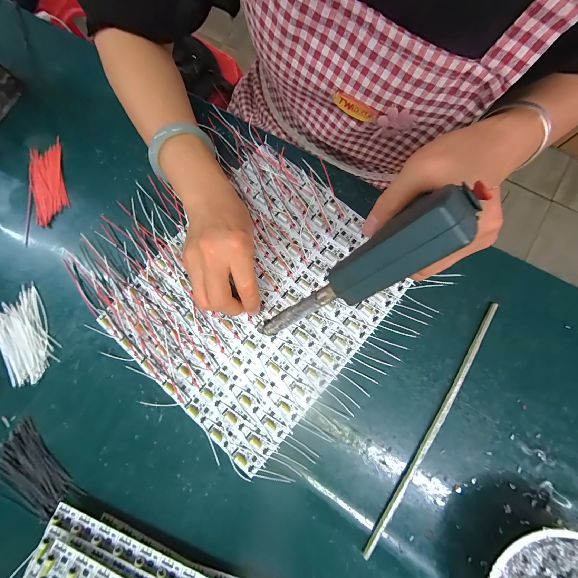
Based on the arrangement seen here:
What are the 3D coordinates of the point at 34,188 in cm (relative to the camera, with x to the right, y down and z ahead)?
(-31.5, -12.5, 31.9)

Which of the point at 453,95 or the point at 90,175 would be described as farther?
the point at 90,175

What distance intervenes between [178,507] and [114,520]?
0.067 metres

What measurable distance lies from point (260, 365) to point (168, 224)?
196 mm

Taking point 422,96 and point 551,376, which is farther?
point 551,376

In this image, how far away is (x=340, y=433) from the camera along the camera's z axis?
267 millimetres

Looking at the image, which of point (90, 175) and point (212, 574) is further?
point (90, 175)

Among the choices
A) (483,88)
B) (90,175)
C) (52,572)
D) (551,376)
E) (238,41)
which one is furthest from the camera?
(238,41)

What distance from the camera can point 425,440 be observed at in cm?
26.0

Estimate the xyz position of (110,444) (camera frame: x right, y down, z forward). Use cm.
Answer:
(-18.9, 16.5, 27.3)

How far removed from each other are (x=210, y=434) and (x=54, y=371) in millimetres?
193

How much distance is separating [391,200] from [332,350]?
16.2 centimetres

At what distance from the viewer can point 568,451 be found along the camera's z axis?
256mm

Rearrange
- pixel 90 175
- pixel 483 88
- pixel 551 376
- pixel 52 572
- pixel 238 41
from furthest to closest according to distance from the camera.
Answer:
pixel 238 41, pixel 90 175, pixel 551 376, pixel 52 572, pixel 483 88

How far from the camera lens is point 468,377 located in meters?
0.267

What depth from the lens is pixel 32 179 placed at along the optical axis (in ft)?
1.048

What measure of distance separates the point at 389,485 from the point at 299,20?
40.8 cm

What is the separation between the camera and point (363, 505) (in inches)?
10.05

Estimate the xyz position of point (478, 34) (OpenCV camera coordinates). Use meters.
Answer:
(0.123, -0.165, 0.167)

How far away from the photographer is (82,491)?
265mm

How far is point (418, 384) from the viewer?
27.1 cm

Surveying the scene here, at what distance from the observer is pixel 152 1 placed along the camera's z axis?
0.253 m

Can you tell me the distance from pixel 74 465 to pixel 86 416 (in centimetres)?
4.8
